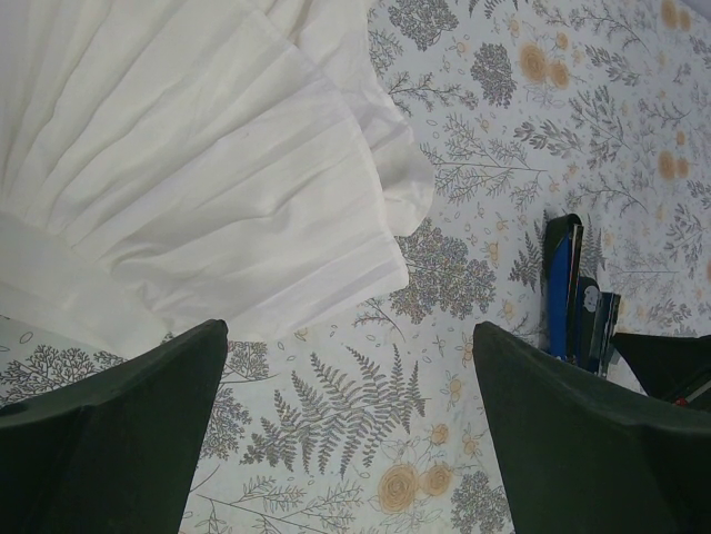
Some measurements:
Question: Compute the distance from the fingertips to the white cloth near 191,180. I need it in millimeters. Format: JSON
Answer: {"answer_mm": 161}

